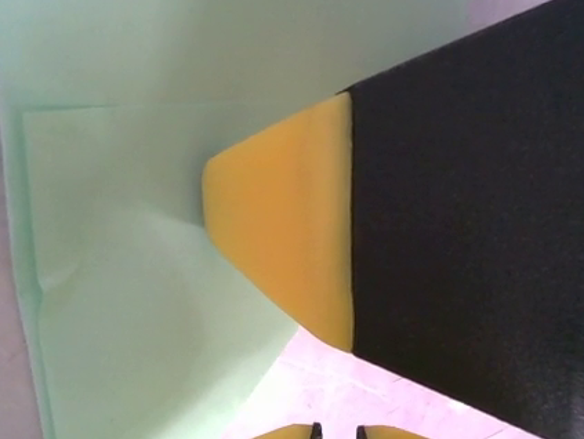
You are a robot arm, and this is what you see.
Which of these two is further from the camera: the spot at pixel (394, 290), the spot at pixel (140, 73)? the spot at pixel (140, 73)
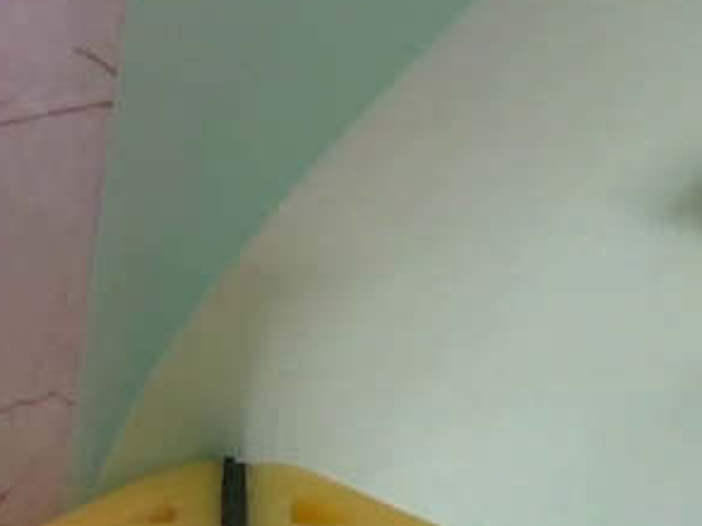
Which of these two is further from the camera: the spot at pixel (643, 140), the spot at pixel (275, 82)? the spot at pixel (643, 140)
